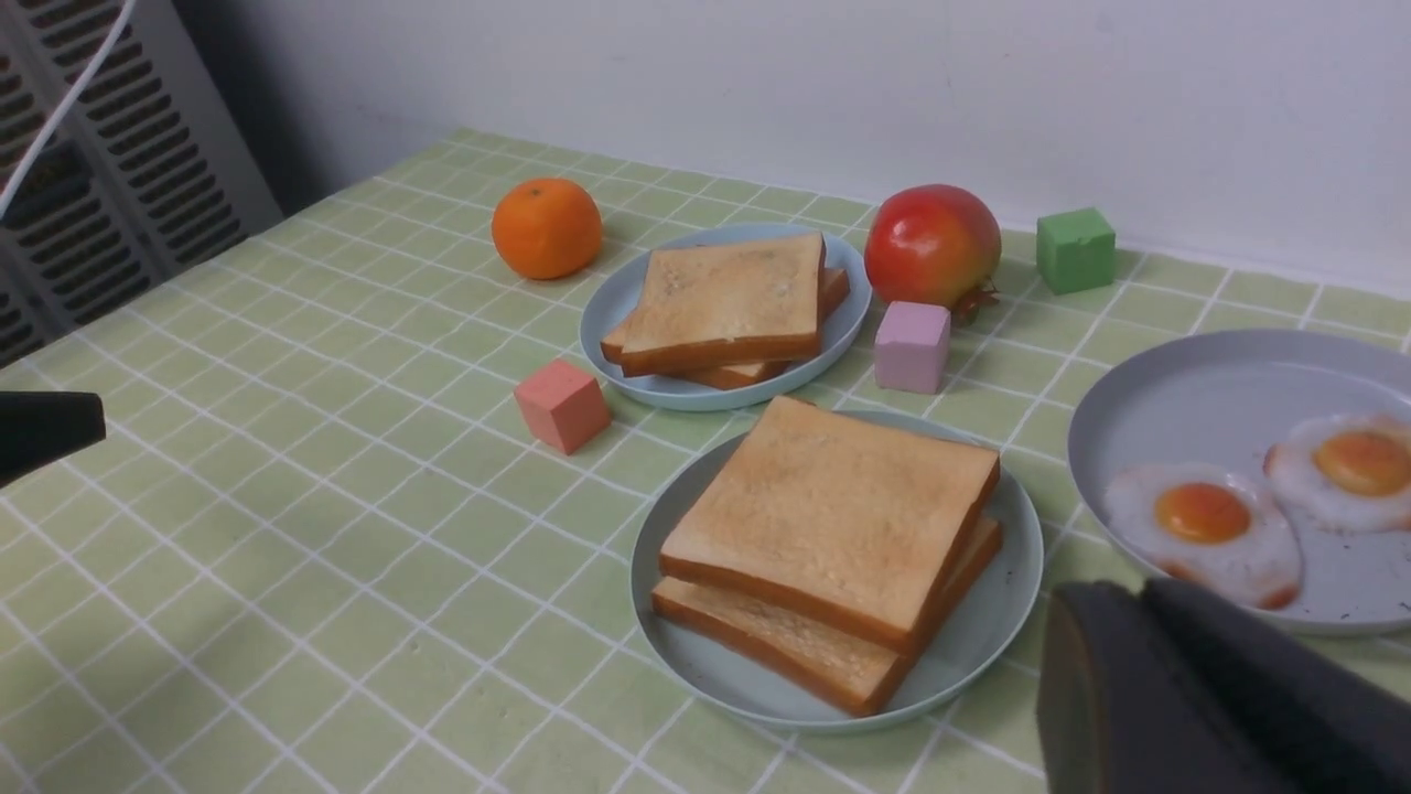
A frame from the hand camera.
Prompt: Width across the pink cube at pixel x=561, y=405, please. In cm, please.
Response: 4.8 cm

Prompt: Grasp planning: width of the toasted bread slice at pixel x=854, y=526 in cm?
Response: 11.4 cm

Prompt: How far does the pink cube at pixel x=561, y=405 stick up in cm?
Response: 3.4 cm

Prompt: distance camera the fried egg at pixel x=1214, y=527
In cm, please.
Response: 42.9 cm

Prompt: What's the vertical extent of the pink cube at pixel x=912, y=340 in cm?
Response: 3.6 cm

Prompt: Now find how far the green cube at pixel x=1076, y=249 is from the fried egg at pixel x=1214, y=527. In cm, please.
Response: 20.7 cm

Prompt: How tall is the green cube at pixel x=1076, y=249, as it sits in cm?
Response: 3.4 cm

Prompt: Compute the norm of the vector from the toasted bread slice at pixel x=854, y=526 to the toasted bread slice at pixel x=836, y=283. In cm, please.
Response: 23.1 cm

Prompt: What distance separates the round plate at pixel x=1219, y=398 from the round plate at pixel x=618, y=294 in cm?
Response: 36.8 cm

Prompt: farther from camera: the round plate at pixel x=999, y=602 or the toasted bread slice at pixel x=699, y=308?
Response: The toasted bread slice

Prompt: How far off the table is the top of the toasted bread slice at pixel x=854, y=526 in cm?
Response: 4.7 cm

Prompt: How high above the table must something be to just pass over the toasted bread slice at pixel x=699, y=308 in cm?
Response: 3.6 cm

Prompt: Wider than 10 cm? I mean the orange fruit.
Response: No

